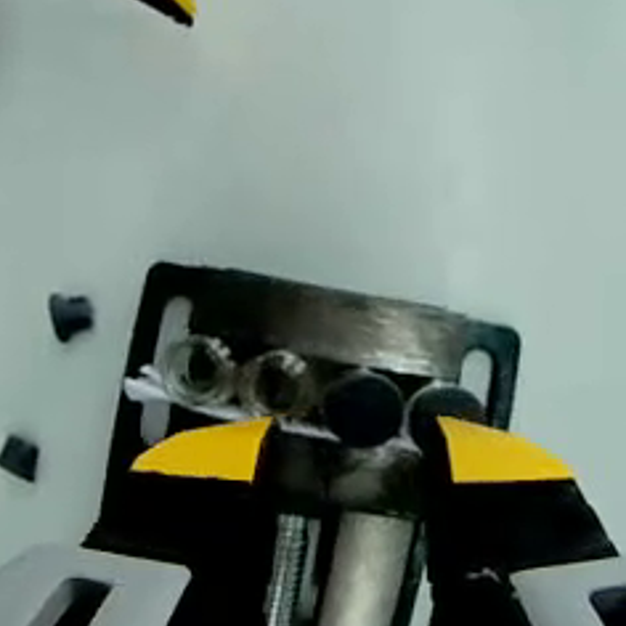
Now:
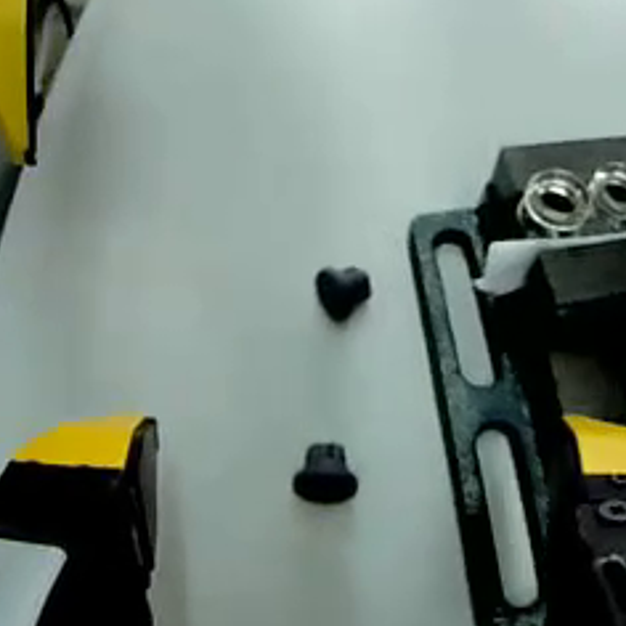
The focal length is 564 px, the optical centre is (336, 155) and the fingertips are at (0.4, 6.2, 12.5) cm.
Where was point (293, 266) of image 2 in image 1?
[41, 275]
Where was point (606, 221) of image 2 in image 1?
[247, 407]
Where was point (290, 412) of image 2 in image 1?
[7, 398]
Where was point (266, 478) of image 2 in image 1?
out of view
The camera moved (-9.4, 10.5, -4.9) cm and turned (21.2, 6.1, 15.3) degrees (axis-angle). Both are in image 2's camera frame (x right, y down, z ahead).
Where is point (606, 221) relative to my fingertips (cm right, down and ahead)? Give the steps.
Same point in image 1: (247, 407)
Lens distortion: significant, but it mostly cancels in the depth
Corrected for the turn = (247, 407) rotated by (-21.2, -6.1, -15.3) degrees = (274, 763)
Disparity in y = 763 - 221 = 542 px
Pixels from centre = 763 - 155 = 608 px
Depth = (focal length * move down - pixels from centre * move ahead) / disparity = (564 * 10.5 - 608 * (-4.9)) / 542 = (5922 - (-2979.2)) / 542 = 8901.2 / 542 = 16.4 cm
Right of the camera ≈ 8.6 cm
Down from the camera ≈ 2.1 cm
Offset = (right, down, depth) - fingertips = (8.6, 2.1, 16.4) - (0.4, 6.2, 12.5) = (8.2, -4.1, 3.9) cm
Between the fingers? no
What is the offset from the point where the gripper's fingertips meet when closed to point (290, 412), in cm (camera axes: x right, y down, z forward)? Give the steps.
Same point in image 1: (7, 398)
Lens distortion: too large to triangulate
Depth by eye ≈ 16.8 cm
Right of the camera ≈ -1.5 cm
Down from the camera ≈ 8.3 cm
Offset = (right, down, depth) - fingertips = (-1.5, 8.3, 16.8) - (0.4, 6.2, 12.5) = (-1.9, 2.1, 4.3) cm
Between the fingers? no
